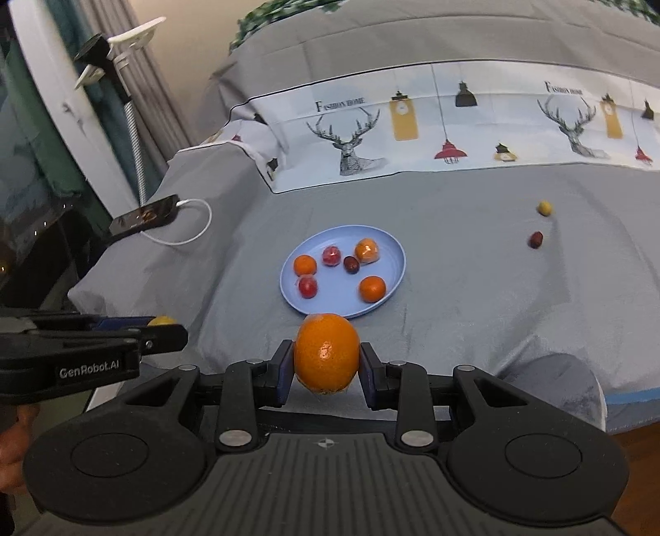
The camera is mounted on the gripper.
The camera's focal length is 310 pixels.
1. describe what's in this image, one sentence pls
A black robot gripper holds an orange in front of a grey-covered surface with a plate of small fruits, while part of another arm labelled GenRobot.AI shows at the left.
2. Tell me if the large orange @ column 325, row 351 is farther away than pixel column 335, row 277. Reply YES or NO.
NO
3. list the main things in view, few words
black gripper, orange, plate, small fruits, grey cover, deer-print strip, power bank-like device, white cable
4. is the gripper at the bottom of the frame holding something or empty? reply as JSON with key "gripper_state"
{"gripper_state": "holding something"}
